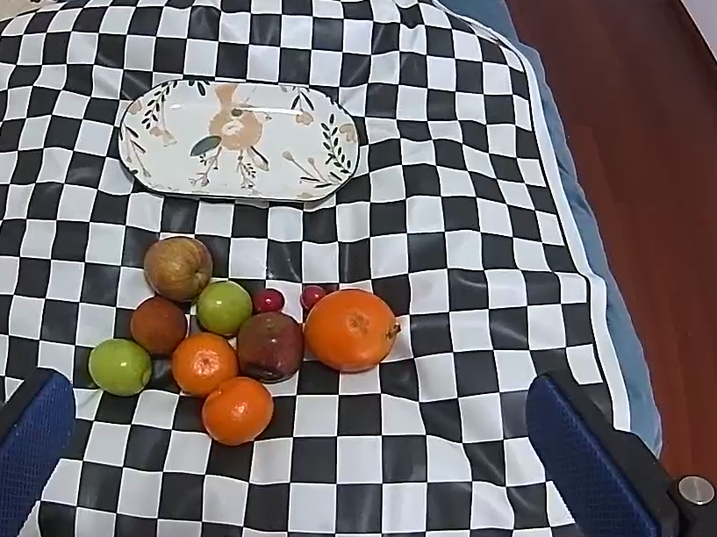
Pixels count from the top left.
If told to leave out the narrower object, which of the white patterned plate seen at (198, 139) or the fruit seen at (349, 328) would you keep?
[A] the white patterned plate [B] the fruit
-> A
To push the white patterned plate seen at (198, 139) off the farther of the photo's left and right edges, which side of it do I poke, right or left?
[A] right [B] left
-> B
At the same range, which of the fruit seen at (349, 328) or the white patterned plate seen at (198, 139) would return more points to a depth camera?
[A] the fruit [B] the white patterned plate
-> B
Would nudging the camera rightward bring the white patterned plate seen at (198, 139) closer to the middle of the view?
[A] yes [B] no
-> B
